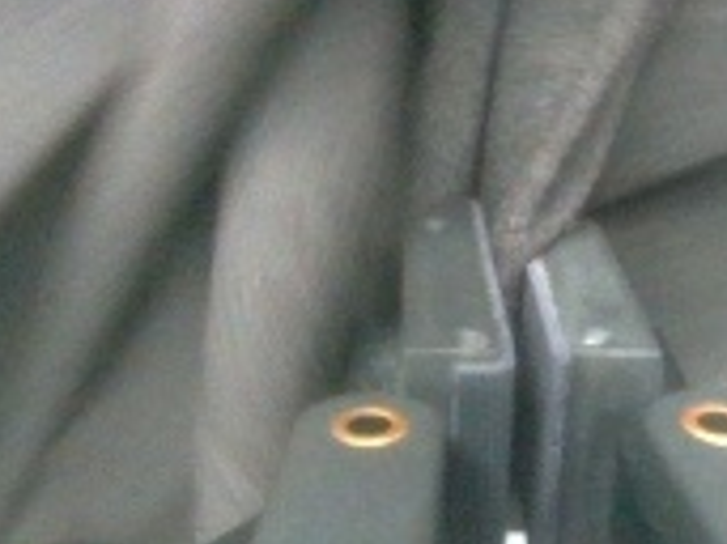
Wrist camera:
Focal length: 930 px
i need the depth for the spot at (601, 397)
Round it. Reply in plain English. Its depth is about 8cm.
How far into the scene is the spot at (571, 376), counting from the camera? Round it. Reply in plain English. I'd say 8cm.
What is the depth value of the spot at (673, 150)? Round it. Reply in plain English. Depth: 12cm.
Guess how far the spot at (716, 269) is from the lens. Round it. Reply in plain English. I'd say 12cm.
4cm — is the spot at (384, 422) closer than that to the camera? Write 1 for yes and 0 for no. 0
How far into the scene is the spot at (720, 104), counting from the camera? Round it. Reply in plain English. Maybe 12cm.
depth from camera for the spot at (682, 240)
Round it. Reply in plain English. Around 12cm.
